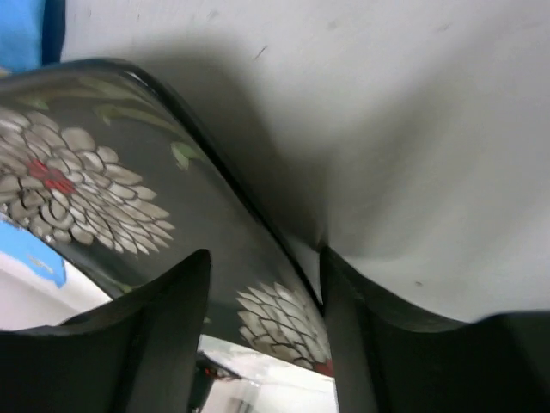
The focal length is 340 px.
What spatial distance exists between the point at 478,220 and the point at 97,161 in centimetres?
13.8

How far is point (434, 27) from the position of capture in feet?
0.22

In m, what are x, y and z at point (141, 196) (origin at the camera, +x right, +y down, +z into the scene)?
(-0.058, -0.005, 0.144)

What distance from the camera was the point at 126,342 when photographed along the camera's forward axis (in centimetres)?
6.2

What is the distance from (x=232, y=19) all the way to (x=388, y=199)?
0.07 meters

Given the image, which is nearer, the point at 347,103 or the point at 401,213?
the point at 347,103

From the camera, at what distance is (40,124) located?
0.413ft

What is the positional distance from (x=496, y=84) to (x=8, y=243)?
18.49 inches

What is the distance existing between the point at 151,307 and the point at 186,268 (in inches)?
1.25

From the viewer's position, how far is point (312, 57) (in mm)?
82

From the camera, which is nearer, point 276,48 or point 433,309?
point 276,48

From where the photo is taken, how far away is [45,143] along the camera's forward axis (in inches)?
5.35

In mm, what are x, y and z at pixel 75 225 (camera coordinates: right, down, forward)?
(-111, 9, 185)

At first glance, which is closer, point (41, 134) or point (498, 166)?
point (498, 166)

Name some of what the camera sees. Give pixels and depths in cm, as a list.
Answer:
- plate (76, 172): 14.8 cm

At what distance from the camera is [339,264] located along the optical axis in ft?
0.38

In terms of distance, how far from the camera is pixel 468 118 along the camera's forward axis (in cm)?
8.0

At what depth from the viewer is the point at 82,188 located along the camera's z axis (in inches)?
6.18
